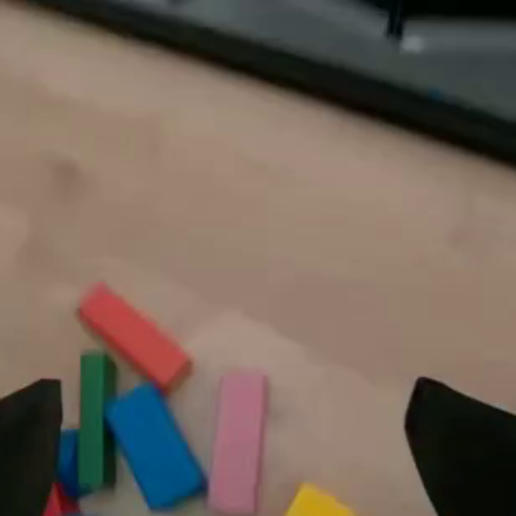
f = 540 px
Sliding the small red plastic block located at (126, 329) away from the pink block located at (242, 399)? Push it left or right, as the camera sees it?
left
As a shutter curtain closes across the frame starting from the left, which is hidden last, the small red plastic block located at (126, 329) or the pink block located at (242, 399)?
the pink block
